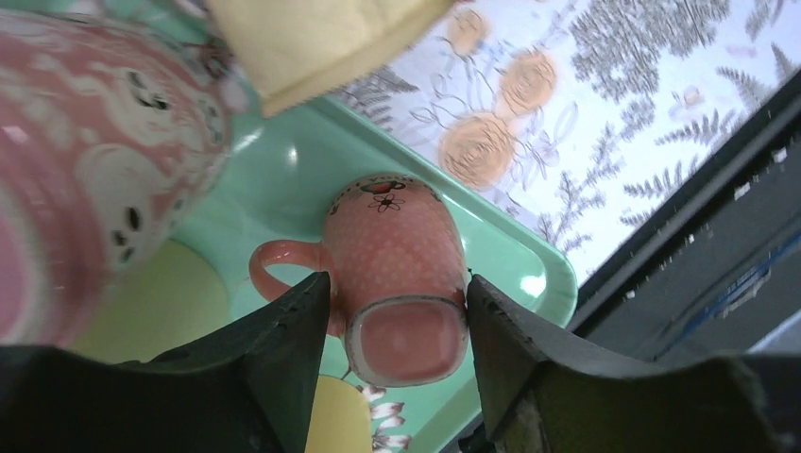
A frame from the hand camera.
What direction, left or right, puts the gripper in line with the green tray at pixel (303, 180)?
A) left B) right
A) left
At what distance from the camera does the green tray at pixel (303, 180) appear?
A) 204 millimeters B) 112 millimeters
A) 204 millimeters
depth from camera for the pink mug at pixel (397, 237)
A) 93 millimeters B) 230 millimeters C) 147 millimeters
C) 147 millimeters
